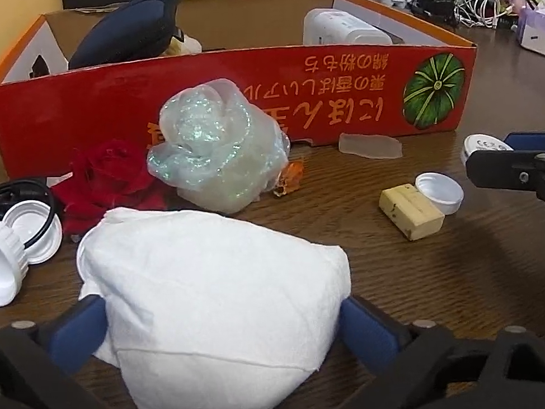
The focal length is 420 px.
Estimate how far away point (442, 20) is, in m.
0.68
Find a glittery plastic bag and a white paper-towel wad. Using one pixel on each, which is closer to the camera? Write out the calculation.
Glittery plastic bag: pixel (217, 150), depth ≈ 18.5 cm
White paper-towel wad: pixel (212, 304), depth ≈ 13.1 cm
Comparison: 13.1 < 18.5
Closer: white paper-towel wad
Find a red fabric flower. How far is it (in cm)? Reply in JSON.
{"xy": [111, 181], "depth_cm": 19.2}
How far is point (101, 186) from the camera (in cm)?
19.2
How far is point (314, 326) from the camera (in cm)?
13.1
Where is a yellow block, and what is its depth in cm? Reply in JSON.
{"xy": [410, 211], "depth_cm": 19.6}
